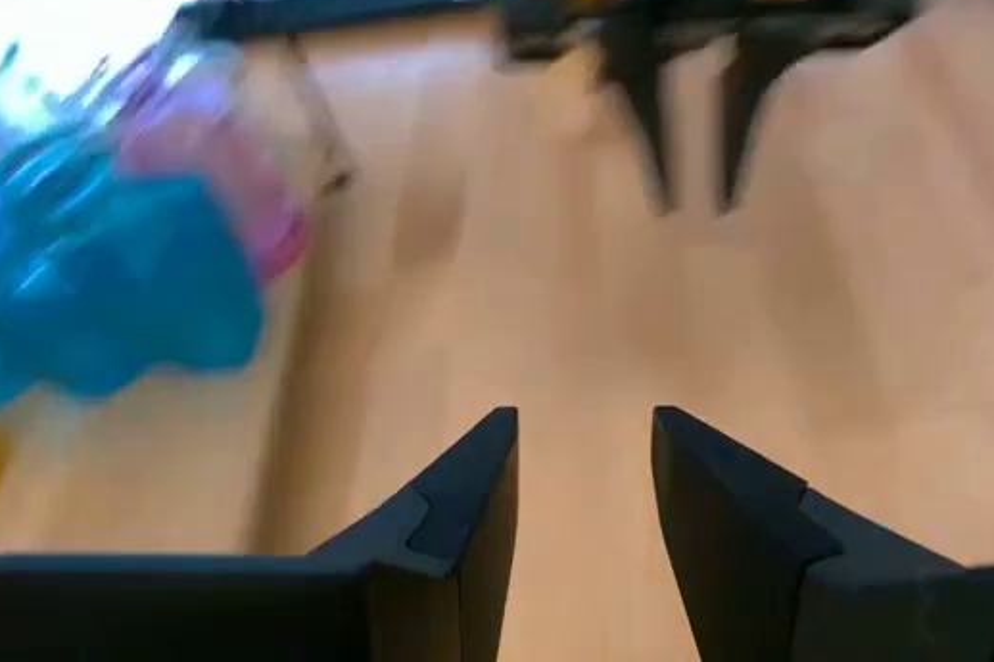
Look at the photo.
From the jaws, how far left or right is the vases seen at [89, 298]? Reply in plain English.
From here, 0.196m to the left.
Suppose you drive the end effector forward by 0.07m. Would you still come up short of the vases seen at [89, 298]? True or false?
true
